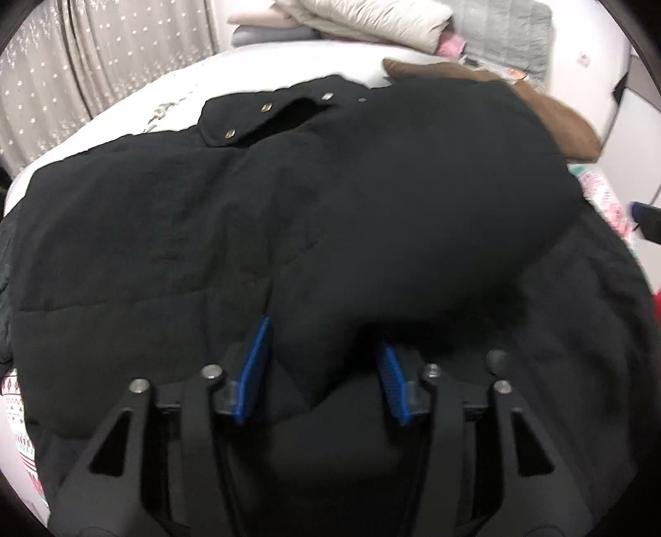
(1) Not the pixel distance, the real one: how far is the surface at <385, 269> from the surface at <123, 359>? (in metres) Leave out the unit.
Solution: 0.130
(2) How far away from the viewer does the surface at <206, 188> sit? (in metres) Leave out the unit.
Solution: 0.154
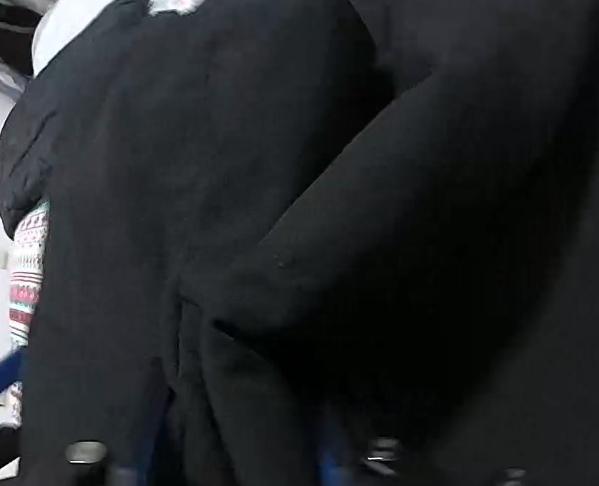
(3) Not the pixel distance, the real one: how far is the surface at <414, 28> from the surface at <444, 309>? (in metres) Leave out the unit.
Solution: 0.120
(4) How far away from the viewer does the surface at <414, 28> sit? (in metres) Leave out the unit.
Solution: 0.175
